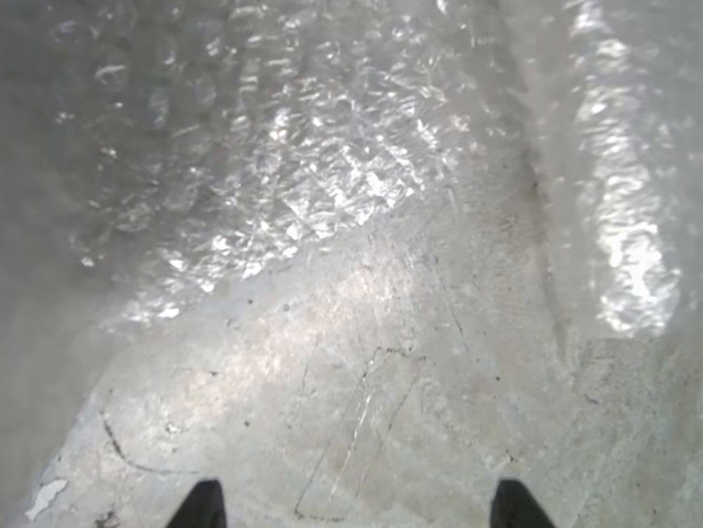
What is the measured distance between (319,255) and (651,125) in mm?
116

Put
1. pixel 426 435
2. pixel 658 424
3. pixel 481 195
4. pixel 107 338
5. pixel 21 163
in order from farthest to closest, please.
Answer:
1. pixel 658 424
2. pixel 426 435
3. pixel 481 195
4. pixel 107 338
5. pixel 21 163

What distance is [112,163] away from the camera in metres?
0.118

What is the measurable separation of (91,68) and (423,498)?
0.519 ft

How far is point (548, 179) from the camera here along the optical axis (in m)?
0.164

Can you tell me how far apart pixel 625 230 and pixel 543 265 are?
0.035 metres

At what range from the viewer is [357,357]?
16.1 centimetres

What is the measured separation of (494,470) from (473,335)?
55 millimetres

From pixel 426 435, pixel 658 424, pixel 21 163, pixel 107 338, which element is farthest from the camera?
pixel 658 424

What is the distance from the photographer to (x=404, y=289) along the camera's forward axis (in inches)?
6.25

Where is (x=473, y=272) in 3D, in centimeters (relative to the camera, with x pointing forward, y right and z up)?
(16.6, 3.7, -0.2)

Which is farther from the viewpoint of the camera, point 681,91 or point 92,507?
point 681,91

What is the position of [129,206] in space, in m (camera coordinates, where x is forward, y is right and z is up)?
(0.122, -0.050, 0.013)

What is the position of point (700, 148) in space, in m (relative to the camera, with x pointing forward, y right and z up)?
(0.185, 0.122, 0.038)

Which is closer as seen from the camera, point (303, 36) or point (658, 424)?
point (303, 36)

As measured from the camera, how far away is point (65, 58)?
107 millimetres

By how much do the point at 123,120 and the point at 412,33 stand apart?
71 mm

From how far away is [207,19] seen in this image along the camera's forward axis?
0.113 metres

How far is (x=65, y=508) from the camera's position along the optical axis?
0.145 m

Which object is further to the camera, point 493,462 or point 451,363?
point 493,462

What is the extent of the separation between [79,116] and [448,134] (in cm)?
9.0

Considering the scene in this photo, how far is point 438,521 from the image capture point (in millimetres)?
199

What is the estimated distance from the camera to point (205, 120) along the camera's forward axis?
4.77 inches
